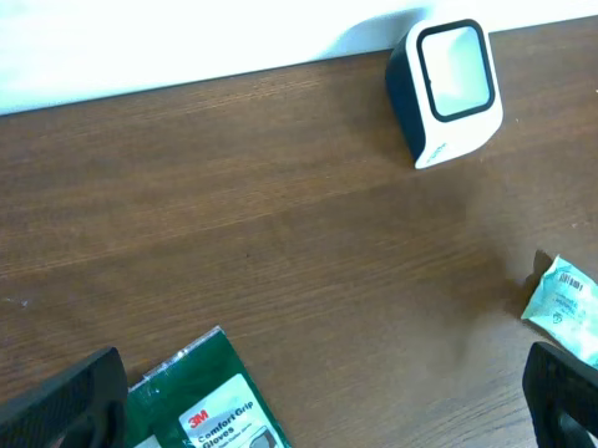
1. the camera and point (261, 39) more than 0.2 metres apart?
yes
